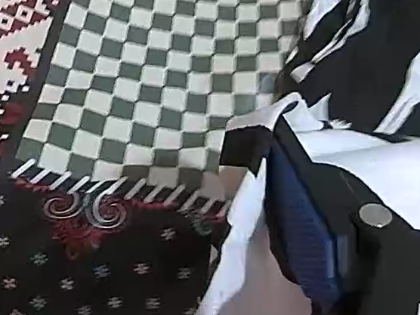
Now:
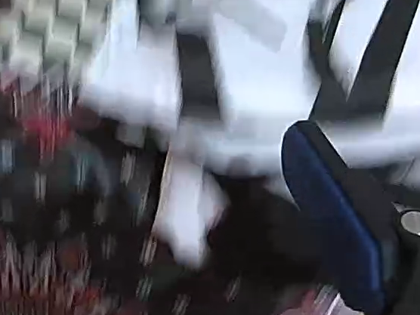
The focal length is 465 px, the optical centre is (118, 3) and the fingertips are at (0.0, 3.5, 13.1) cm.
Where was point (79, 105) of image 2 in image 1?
[104, 208]
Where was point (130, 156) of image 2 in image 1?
[145, 259]
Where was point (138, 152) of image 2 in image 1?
[153, 256]
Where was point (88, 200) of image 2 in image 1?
[106, 294]
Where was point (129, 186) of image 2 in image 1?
[142, 283]
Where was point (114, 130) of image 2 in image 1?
[133, 234]
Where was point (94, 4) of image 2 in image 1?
[118, 105]
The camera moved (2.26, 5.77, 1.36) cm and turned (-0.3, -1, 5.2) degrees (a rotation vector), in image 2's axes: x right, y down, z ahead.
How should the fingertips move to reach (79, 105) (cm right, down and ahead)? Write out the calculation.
Match in image 1: (104, 208)
Lens distortion: too large to triangulate
Depth: about 20.2 cm
Right of the camera = (x - centre x) * depth / focal length = (79 - 118) * 20.2 / 465 = -1.7 cm
Down from the camera = (y - centre y) * depth / focal length = (105 - 3) * 20.2 / 465 = 4.4 cm
Offset = (right, down, depth) - fingertips = (-1.7, 4.4, 20.2) - (0.0, 3.5, 13.1) = (-1.7, 0.9, 7.1) cm
Between the fingers? no
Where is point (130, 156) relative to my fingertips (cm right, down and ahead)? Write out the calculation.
Match in image 1: (145, 259)
Lens distortion: too large to triangulate
Depth: about 19.1 cm
Right of the camera: about 0.5 cm
Down from the camera: about 6.5 cm
Offset = (right, down, depth) - fingertips = (0.5, 6.5, 19.1) - (0.0, 3.5, 13.1) = (0.5, 3.0, 6.0) cm
Between the fingers? no
